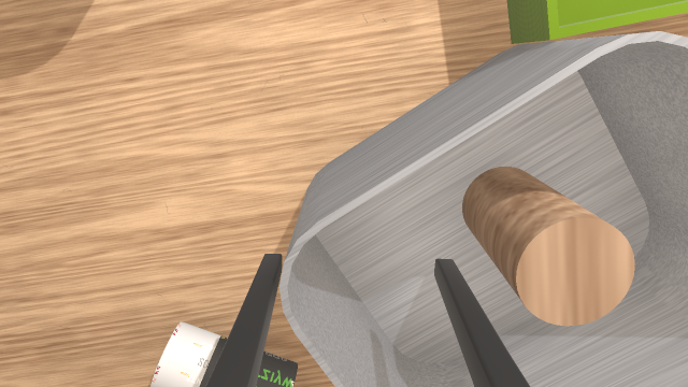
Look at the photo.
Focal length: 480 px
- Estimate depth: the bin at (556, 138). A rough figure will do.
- approximately 215 mm
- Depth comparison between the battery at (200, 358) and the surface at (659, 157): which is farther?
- the battery at (200, 358)
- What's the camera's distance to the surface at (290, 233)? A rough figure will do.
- approximately 231 mm
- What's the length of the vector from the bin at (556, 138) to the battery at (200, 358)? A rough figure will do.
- approximately 188 mm
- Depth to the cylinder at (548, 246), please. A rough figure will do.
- approximately 149 mm
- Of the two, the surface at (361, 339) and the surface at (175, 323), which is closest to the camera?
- the surface at (361, 339)
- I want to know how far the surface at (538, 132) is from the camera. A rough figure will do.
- approximately 214 mm
